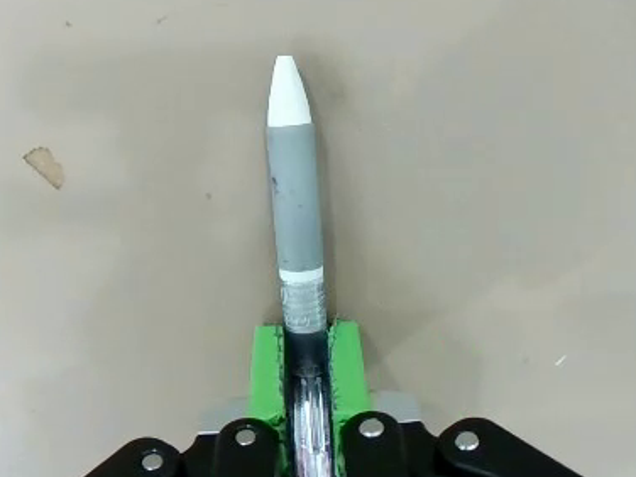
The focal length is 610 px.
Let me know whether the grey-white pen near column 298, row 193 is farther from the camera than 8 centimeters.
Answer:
yes
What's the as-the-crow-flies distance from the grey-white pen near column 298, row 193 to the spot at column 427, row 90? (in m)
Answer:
~0.042 meters
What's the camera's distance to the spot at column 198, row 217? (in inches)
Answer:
~5.9 inches
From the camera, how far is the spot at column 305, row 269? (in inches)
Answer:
~5.5 inches
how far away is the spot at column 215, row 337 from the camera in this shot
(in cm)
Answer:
~16.0 centimeters
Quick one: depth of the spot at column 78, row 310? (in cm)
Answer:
~15.7 centimeters
